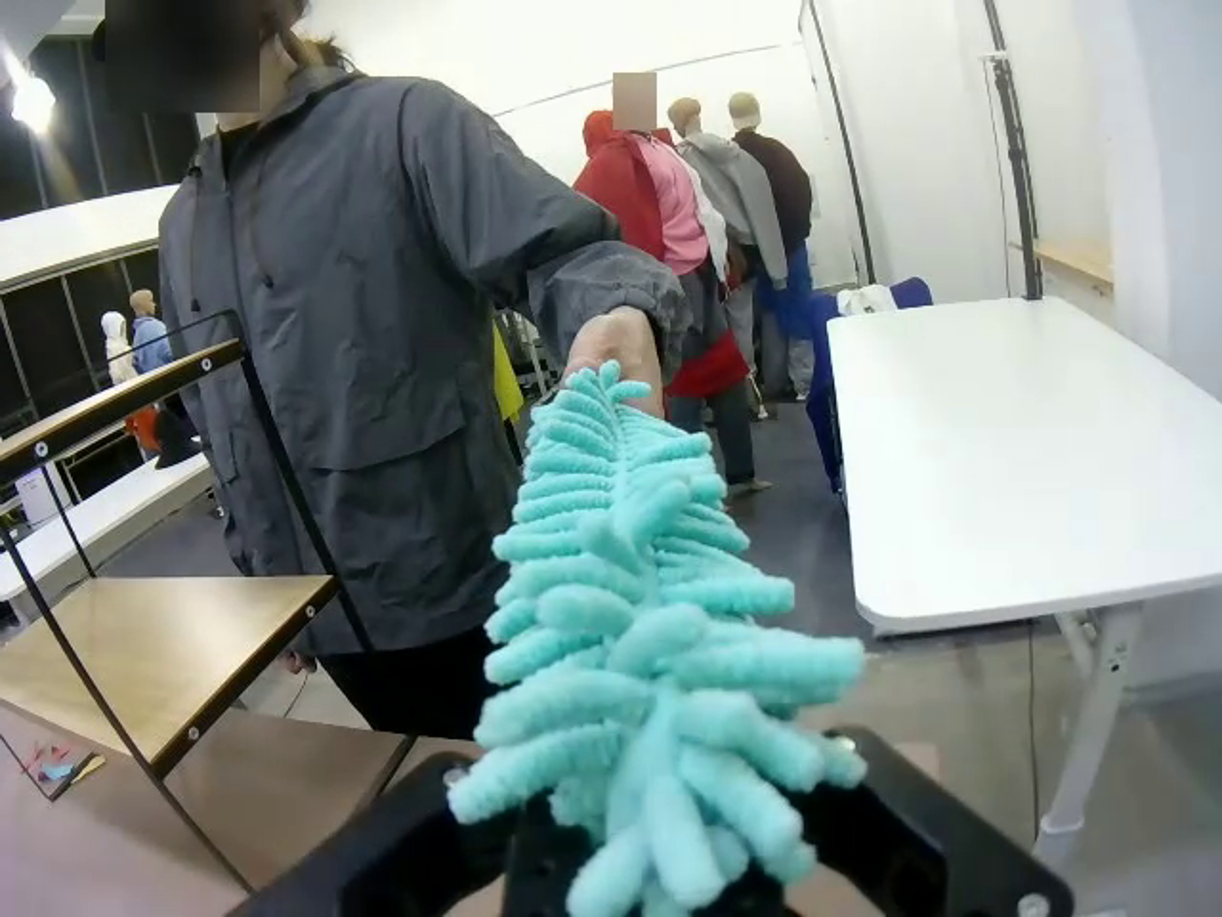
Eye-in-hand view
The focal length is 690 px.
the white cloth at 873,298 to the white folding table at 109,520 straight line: 250.7cm
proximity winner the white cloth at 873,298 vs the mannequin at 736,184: the white cloth
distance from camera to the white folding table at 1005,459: 72.2cm
